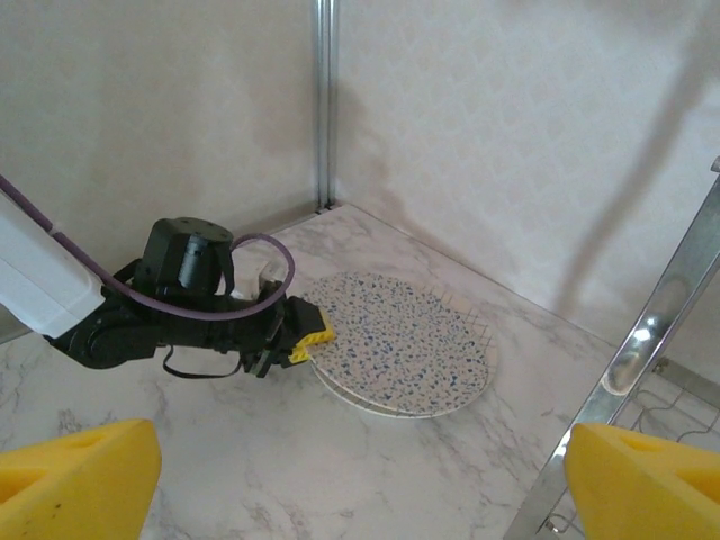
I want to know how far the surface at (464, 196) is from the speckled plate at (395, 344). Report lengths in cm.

Around 27.6 cm.

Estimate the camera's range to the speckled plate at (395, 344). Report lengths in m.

Around 0.578 m.

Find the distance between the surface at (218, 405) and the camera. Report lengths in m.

Around 0.509 m.

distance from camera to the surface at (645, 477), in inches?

Around 2.7 in.

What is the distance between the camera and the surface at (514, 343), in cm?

Around 61.0 cm.

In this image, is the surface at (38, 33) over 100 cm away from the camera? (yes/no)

No.

